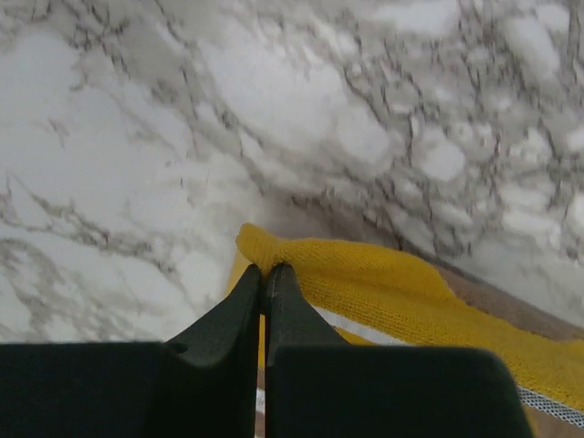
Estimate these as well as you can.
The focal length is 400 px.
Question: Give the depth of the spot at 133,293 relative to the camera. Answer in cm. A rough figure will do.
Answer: Depth: 26 centimetres.

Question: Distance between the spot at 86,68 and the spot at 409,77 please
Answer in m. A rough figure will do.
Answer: 0.18 metres or so.

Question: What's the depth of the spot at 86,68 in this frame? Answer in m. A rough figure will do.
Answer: Estimated at 0.22 metres.

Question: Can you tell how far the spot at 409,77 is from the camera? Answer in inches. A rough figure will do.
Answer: It's roughly 8 inches from the lens.

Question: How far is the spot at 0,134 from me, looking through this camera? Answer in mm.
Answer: Estimated at 236 millimetres.

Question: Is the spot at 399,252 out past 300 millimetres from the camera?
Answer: No

